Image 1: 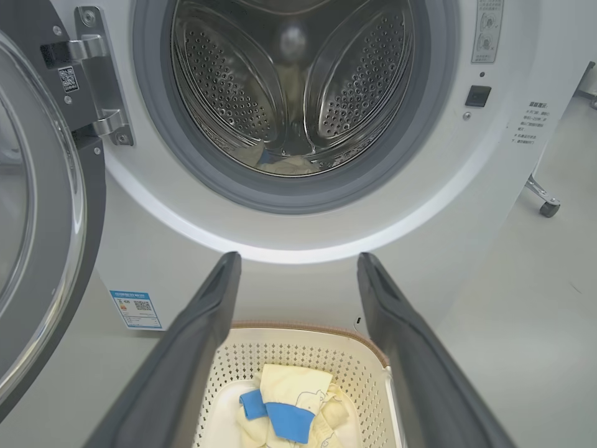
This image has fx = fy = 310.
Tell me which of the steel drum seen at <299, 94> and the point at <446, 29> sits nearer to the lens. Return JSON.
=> {"answer": "point at <446, 29>"}
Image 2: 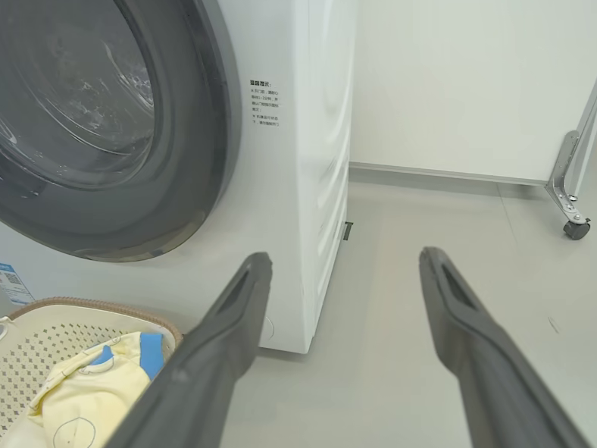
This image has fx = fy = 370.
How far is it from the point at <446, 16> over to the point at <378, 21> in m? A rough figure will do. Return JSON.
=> {"answer_m": 0.15}
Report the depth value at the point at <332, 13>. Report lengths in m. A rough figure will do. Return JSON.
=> {"answer_m": 0.46}
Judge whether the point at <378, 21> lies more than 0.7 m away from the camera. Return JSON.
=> {"answer": true}
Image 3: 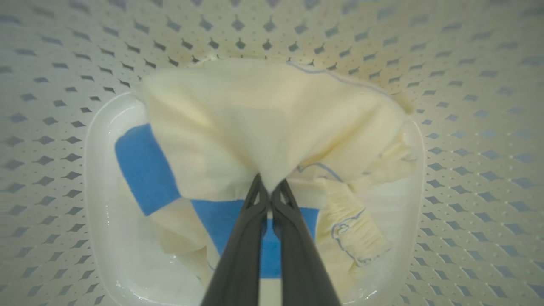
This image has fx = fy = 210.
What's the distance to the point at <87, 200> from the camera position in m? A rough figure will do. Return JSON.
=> {"answer_m": 0.14}
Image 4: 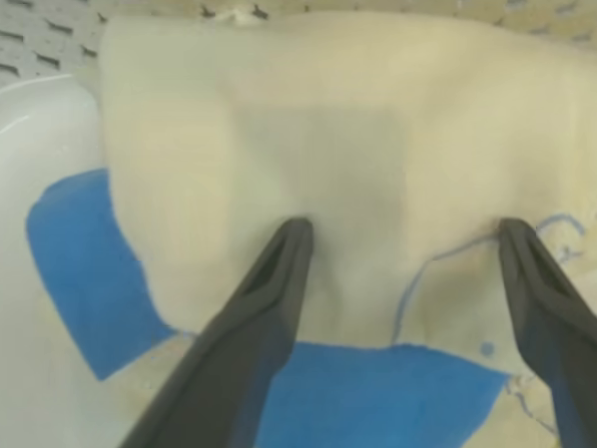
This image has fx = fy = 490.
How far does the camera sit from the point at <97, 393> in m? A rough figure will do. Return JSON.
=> {"answer_m": 0.17}
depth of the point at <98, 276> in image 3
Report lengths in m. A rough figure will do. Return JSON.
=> {"answer_m": 0.14}
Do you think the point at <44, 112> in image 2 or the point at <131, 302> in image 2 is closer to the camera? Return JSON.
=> {"answer": "point at <44, 112> in image 2"}
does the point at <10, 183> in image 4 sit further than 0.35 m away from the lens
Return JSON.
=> {"answer": false}
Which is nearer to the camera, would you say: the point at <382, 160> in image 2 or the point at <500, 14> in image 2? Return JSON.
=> {"answer": "point at <500, 14> in image 2"}
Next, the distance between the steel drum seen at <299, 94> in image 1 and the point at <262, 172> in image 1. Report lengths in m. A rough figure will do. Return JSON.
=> {"answer_m": 0.11}
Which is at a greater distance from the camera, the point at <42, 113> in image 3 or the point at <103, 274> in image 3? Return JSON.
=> {"answer": "point at <103, 274> in image 3"}
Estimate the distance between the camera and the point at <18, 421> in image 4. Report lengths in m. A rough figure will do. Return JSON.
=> {"answer_m": 0.18}
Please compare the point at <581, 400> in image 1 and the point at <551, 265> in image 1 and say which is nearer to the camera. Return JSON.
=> {"answer": "point at <581, 400> in image 1"}
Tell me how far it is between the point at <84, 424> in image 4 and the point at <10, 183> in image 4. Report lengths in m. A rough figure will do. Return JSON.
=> {"answer_m": 0.08}
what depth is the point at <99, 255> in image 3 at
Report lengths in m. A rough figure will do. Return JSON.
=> {"answer_m": 0.15}
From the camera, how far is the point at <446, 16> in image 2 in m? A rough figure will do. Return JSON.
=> {"answer_m": 0.81}
